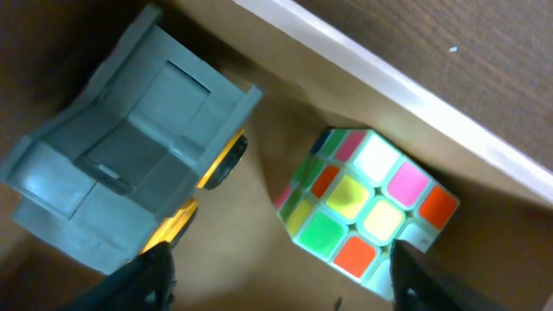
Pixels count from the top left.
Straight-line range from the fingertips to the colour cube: 47 mm.
